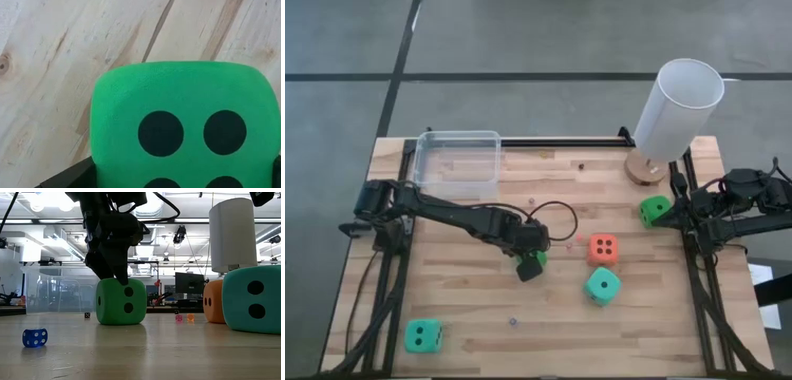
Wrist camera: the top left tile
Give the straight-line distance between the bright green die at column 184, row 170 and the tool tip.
About 1.8 centimetres
